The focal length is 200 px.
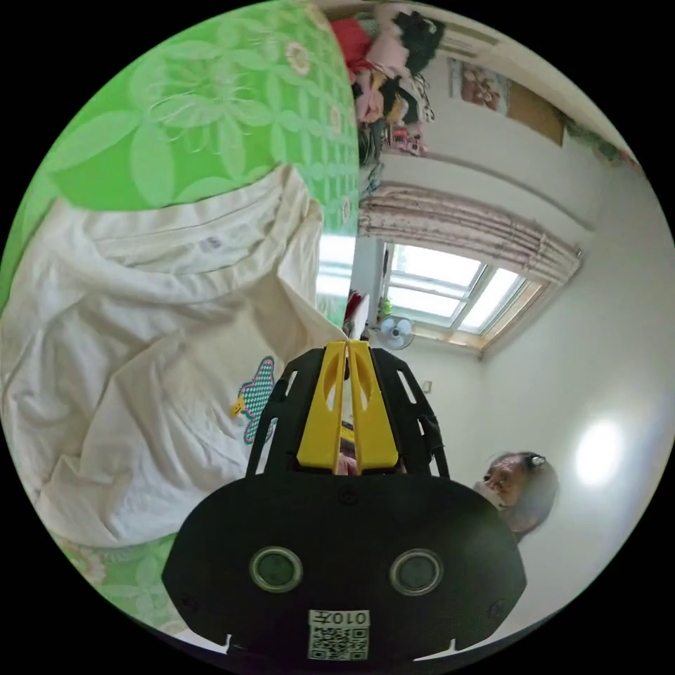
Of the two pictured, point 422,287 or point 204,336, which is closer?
point 204,336

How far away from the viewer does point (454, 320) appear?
9.309ft

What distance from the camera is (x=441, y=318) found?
302.3 cm

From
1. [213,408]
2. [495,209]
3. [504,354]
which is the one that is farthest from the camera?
[504,354]

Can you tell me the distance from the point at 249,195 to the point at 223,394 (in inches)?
7.48

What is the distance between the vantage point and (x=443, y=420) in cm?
263.8

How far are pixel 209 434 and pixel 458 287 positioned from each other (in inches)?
120.19

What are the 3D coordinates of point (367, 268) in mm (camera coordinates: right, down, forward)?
(316, -884, 2169)

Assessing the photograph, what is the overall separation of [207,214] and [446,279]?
293.8 cm

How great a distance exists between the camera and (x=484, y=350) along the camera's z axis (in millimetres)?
2871

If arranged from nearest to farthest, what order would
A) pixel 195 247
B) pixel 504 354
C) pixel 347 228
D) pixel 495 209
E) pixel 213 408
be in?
pixel 195 247 → pixel 213 408 → pixel 347 228 → pixel 495 209 → pixel 504 354

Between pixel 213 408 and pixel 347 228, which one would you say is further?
pixel 347 228

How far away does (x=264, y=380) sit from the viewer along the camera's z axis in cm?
24.7

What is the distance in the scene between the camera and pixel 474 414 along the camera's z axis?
8.485ft

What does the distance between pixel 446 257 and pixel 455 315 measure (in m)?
1.057

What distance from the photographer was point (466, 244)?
1.434 m

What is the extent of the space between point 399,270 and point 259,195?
273.8cm

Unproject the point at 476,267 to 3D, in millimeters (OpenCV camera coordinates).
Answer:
(1747, -989, 2056)

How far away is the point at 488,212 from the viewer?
1.119 m

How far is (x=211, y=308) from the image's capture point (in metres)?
0.139

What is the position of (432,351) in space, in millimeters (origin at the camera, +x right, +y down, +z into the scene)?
(1580, 121, 3143)

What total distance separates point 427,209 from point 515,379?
2.419 meters

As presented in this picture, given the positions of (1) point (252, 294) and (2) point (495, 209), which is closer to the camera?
(1) point (252, 294)
